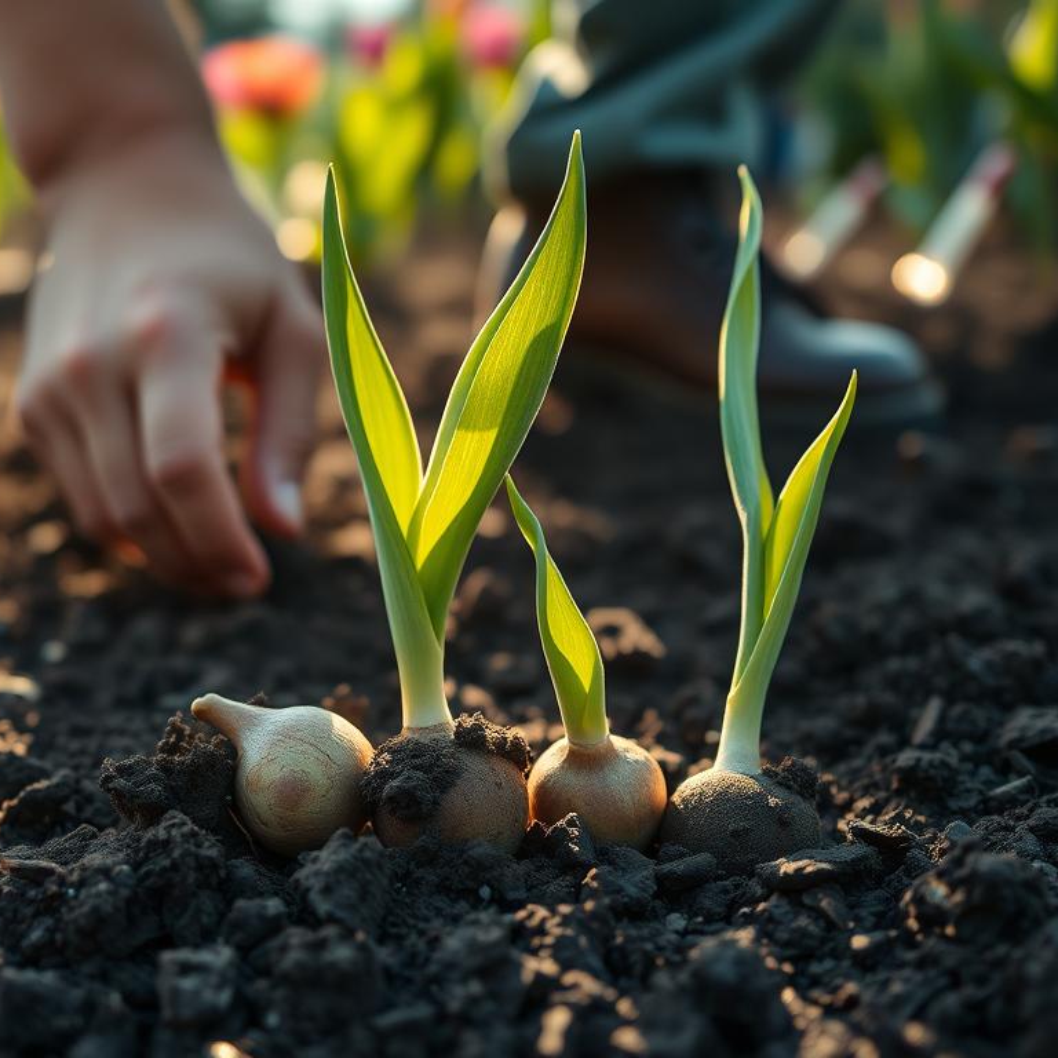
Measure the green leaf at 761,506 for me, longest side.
161 mm.
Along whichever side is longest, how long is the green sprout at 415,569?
191 mm.
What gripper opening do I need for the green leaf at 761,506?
23 mm.
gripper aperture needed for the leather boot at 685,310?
104 mm.
